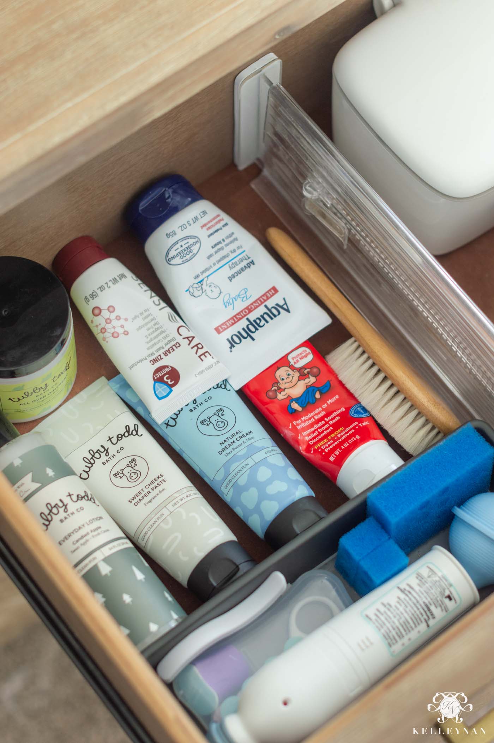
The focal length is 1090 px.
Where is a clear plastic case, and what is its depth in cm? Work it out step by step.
Position in the image: (258, 645)
Edge pixels: (185, 706), (338, 578)
Size in pixels = √((338 - 185)² + (706 - 578)²) = 199 px
Physical size ≈ 10.4 cm
Distance from the camera = focal length × physical size / size in pixels = 1090 × 10.4 / 199 = 57.0 cm
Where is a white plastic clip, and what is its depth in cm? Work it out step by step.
Position in the image: (252, 108)
Edge pixels: (239, 169), (266, 54)
Size in pixels = √((266 - 239)² + (169 - 54)²) = 118 px
Physical size ≈ 7.1 cm
Distance from the camera = focal length × physical size / size in pixels = 1090 × 7.1 / 118 = 65.6 cm
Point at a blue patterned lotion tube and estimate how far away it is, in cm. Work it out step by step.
Position in the image: (237, 460)
Edge pixels: (120, 374), (309, 524)
Size in pixels = √((309 - 120)² + (524 - 374)²) = 241 px
Physical size ≈ 14.0 cm
Distance from the camera = focal length × physical size / size in pixels = 1090 × 14.0 / 241 = 63.3 cm
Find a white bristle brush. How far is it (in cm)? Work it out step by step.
Position in the image: (373, 363)
Edge pixels: (270, 227), (433, 441)
Size in pixels = √((433 - 270)² + (441 - 227)²) = 269 px
Physical size ≈ 16.1 cm
Distance from the camera = focal length × physical size / size in pixels = 1090 × 16.1 / 269 = 65.2 cm
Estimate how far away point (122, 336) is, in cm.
64.1
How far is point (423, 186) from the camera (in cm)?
61.1
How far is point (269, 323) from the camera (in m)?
0.664
